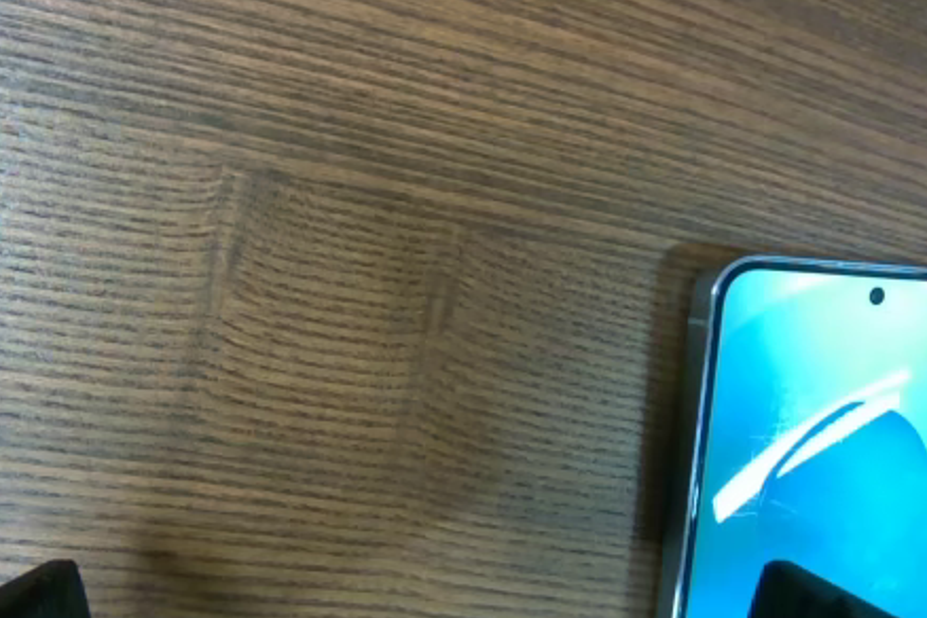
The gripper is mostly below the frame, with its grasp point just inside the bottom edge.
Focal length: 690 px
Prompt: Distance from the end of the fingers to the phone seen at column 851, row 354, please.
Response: 9.7 cm

